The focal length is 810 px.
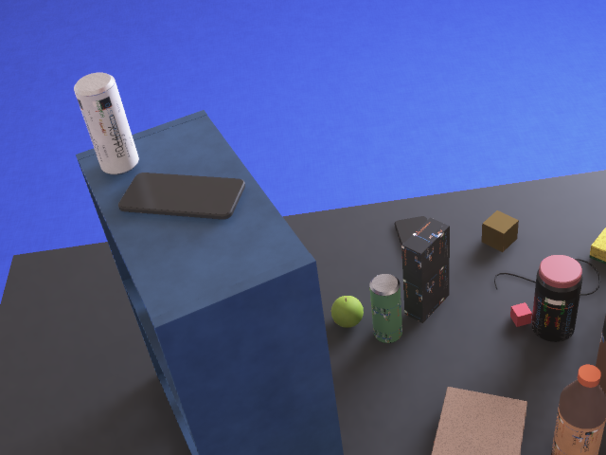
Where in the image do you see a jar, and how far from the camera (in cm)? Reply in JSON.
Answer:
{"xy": [557, 298], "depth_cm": 136.8}

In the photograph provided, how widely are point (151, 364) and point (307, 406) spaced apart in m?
0.506

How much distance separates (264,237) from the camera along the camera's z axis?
0.985 meters

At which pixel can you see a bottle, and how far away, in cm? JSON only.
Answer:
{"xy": [580, 415], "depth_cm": 115.4}

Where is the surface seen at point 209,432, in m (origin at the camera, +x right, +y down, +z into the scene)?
(-0.119, 0.262, 1.039)

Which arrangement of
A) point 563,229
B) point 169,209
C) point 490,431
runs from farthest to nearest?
point 563,229, point 490,431, point 169,209

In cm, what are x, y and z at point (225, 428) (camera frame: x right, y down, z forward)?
(-9.9, 25.9, 104.9)

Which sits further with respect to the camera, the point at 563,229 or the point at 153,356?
the point at 563,229

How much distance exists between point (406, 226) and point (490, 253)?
183mm

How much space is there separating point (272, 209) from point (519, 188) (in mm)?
906

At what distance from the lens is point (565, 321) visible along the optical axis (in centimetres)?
140.6

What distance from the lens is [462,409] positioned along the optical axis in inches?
51.63

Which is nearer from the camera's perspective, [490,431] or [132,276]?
[132,276]

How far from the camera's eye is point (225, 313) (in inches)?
36.54

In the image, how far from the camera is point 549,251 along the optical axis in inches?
63.63

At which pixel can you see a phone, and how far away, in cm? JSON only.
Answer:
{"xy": [183, 195], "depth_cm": 105.1}

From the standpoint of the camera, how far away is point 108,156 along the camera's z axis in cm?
109.0

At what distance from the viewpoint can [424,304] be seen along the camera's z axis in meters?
1.487

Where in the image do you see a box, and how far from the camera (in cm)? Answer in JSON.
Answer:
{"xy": [426, 269], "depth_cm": 143.6}

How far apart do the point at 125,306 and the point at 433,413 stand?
0.654 m

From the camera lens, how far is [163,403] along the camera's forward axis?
4.739ft
